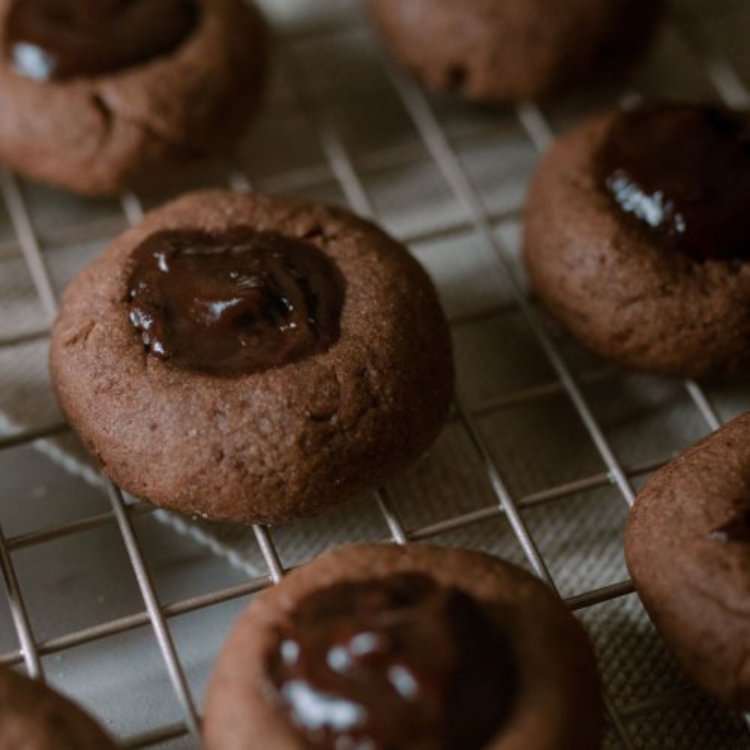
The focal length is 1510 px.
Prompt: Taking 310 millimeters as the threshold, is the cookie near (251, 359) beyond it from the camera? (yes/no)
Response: no

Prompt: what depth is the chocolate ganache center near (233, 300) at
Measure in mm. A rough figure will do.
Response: In camera coordinates, the chocolate ganache center near (233, 300) has a depth of 174 millimeters.

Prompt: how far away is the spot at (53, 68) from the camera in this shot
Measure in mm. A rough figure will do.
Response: From the viewpoint of this photo, the spot at (53, 68) is 204 millimeters away.

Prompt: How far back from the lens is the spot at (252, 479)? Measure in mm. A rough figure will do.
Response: From the lens, the spot at (252, 479) is about 172 millimeters away.

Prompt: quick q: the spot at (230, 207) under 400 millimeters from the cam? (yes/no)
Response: yes

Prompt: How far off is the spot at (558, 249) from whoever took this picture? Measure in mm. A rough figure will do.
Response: The estimated depth of the spot at (558, 249) from the camera is 195 millimeters.

